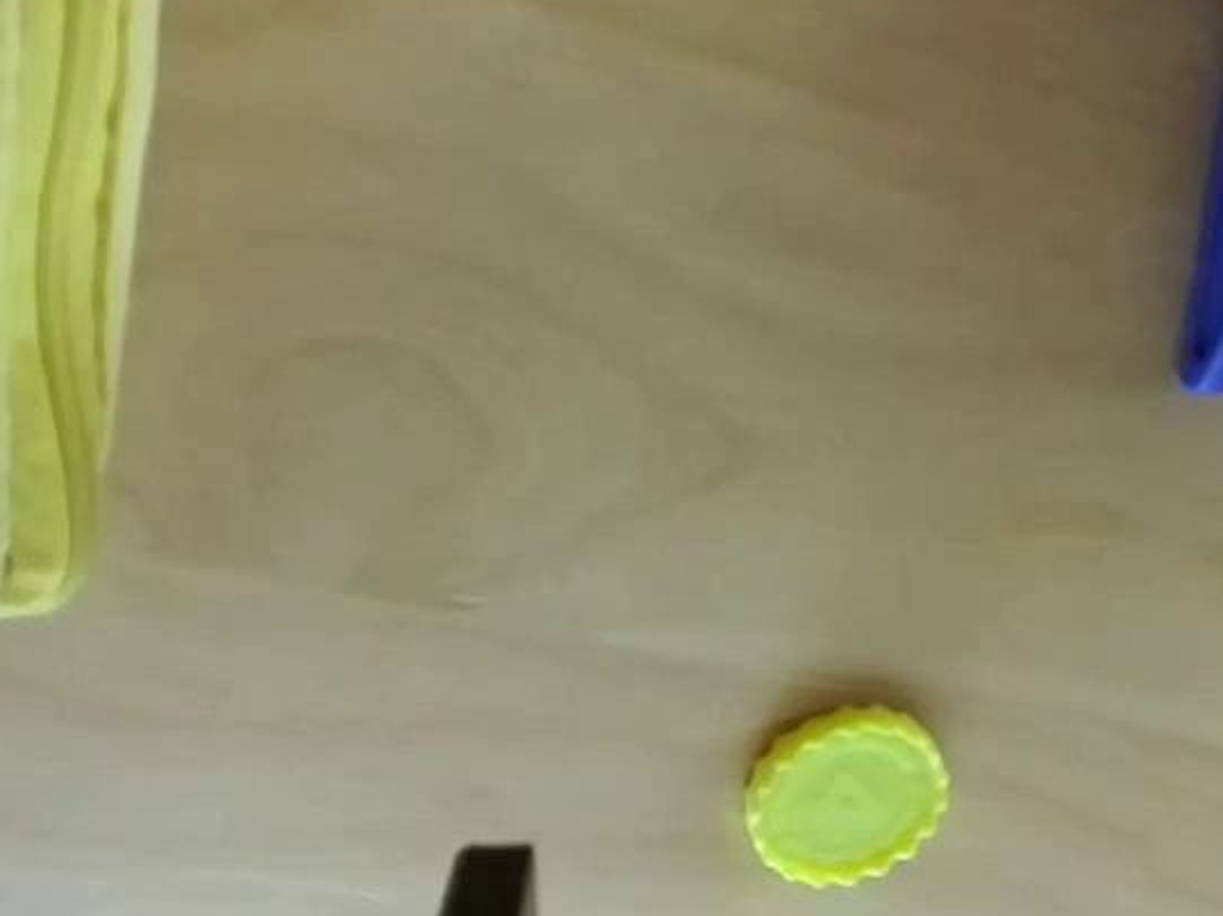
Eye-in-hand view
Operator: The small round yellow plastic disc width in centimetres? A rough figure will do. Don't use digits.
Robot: Three centimetres.
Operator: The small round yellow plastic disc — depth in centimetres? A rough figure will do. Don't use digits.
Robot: Twenty-five centimetres.
